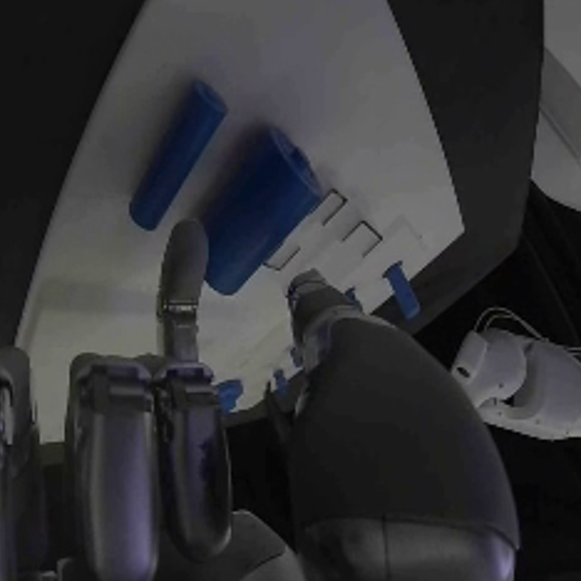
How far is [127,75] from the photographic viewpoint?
0.094m

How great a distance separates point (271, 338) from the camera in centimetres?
32.1

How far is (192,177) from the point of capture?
0.457 feet

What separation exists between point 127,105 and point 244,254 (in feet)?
0.227

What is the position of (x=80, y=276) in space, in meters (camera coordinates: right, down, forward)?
(-0.102, -0.007, 0.143)

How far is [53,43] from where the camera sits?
7.4 cm

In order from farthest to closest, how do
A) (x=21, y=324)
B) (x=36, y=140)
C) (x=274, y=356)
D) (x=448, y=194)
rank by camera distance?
(x=274, y=356)
(x=448, y=194)
(x=21, y=324)
(x=36, y=140)

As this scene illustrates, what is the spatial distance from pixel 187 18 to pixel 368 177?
140 millimetres

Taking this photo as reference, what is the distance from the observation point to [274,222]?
0.138m

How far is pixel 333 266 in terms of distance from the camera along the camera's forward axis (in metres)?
0.232

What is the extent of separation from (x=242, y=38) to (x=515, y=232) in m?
0.630

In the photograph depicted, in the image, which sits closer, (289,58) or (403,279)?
(289,58)

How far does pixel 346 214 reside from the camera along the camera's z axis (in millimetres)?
197

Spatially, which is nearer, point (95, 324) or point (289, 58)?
point (289, 58)

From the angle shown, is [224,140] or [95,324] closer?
[224,140]

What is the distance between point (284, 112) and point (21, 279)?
137 millimetres

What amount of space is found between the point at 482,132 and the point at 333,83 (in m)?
0.172

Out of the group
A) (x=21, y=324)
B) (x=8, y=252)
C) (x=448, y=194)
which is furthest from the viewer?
(x=448, y=194)

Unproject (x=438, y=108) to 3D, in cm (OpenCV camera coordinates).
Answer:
(9.4, -9.0, 19.2)

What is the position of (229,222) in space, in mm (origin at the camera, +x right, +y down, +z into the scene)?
(-25, -24, 141)

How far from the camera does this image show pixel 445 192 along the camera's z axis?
0.925ft

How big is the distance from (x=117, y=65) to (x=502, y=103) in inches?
10.56

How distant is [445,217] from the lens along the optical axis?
0.321 m
